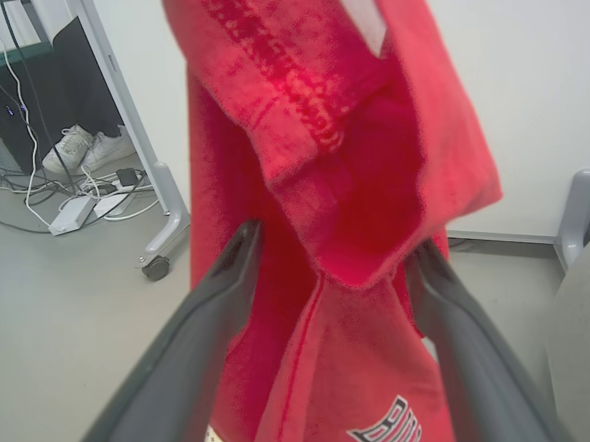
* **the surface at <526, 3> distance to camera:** 47.2 centimetres
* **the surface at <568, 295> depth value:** 39.8 centimetres
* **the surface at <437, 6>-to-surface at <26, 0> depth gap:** 101.3 centimetres
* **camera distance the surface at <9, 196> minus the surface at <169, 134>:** 70.1 centimetres
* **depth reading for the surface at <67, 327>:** 87.0 centimetres
